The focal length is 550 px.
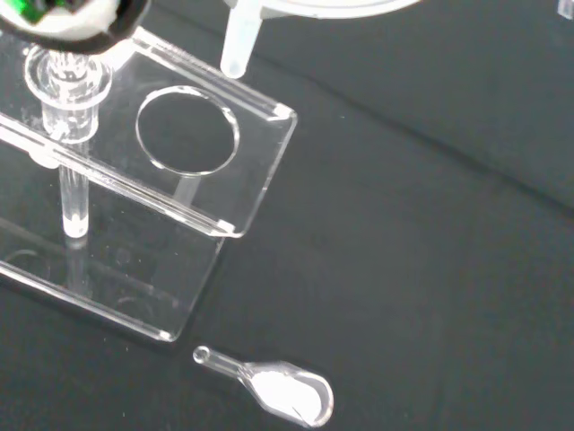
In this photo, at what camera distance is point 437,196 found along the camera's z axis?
529mm

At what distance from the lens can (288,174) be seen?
0.48 metres

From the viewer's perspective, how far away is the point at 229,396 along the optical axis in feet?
1.29

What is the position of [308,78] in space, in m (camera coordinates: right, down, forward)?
(0.018, -0.134, 0.534)

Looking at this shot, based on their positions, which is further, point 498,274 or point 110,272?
point 498,274

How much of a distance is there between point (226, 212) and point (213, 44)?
0.558ft

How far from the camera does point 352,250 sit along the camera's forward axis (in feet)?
1.55

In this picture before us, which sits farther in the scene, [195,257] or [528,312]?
[528,312]

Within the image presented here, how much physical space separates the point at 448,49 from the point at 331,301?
0.34 meters

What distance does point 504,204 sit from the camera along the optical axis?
1.817 ft

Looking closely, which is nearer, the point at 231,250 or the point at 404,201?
the point at 231,250

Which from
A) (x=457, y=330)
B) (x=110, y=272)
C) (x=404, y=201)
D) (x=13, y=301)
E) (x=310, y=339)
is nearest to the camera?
(x=13, y=301)

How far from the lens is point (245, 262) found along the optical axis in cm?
43.6

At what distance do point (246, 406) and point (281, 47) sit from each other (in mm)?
335

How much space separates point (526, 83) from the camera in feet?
2.10

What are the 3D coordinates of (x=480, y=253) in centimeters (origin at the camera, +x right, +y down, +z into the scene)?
(18.0, 3.5, 51.9)

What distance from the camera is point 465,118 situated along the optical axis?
0.58 meters

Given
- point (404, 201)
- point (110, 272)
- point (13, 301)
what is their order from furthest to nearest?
1. point (404, 201)
2. point (110, 272)
3. point (13, 301)

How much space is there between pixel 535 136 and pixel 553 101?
2.65 inches

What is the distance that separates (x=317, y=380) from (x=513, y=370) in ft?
0.63

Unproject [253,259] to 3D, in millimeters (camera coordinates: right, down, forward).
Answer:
(-29, 35, 440)

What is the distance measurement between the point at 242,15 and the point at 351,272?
10.41 inches

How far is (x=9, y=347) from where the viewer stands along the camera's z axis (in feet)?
1.18
